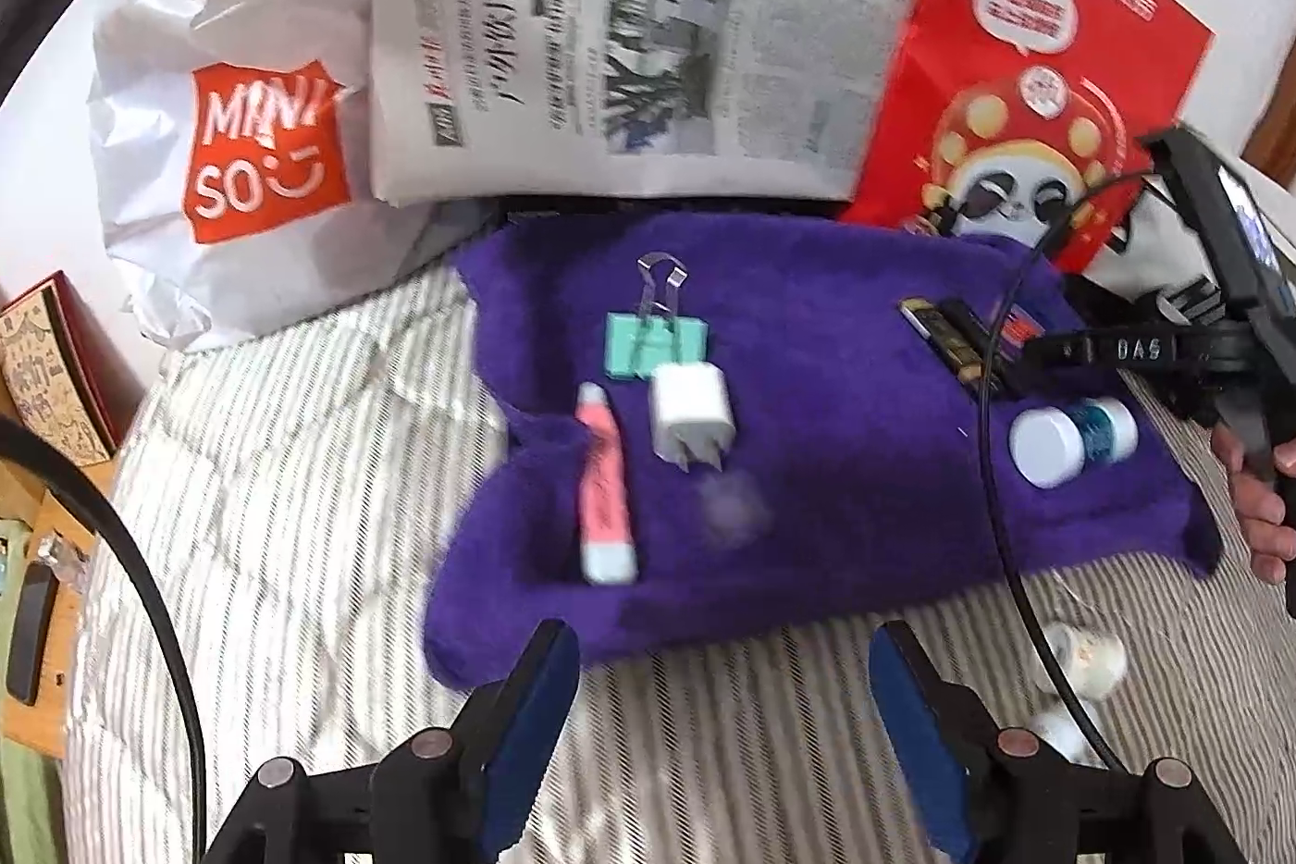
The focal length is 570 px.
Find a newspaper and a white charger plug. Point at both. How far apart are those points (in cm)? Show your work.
Newspaper: at (642, 38), depth ≈ 20.3 cm
White charger plug: at (690, 414), depth ≈ 20.6 cm
Offset in the image plane ≈ 18.5 cm
Depth offset = 20.6 − 20.3 = 0.3 cm
Total distance = √(offset in the image plane² + depth offset²) = √(18.5² + 0.3²) = 18.5 cm
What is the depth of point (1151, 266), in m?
0.332
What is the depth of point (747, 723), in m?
0.177
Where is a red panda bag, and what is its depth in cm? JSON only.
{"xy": [1040, 84], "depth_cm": 23.8}
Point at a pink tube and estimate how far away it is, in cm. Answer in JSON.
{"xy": [605, 491], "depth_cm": 19.7}
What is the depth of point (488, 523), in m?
0.160
